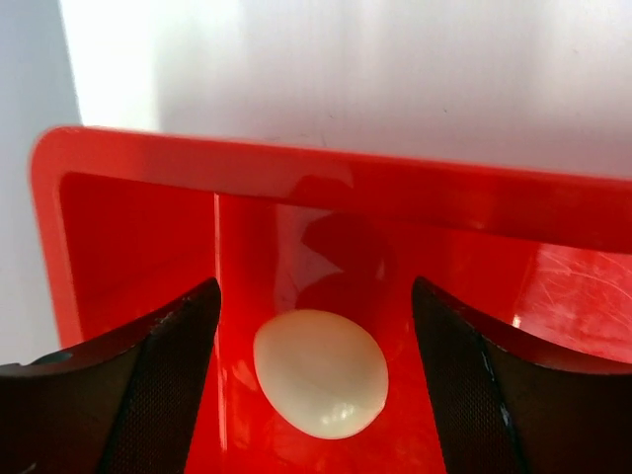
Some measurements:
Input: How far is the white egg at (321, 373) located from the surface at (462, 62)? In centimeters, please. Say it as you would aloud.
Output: Thirteen centimetres
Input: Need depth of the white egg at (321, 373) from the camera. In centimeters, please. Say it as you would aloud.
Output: Fifteen centimetres
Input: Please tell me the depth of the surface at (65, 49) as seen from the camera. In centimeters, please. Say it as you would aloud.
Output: Twenty centimetres
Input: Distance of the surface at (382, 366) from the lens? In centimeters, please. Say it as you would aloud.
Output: Sixteen centimetres
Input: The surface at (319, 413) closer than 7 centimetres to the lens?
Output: Nope
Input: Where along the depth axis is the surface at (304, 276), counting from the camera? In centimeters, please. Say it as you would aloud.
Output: Eighteen centimetres
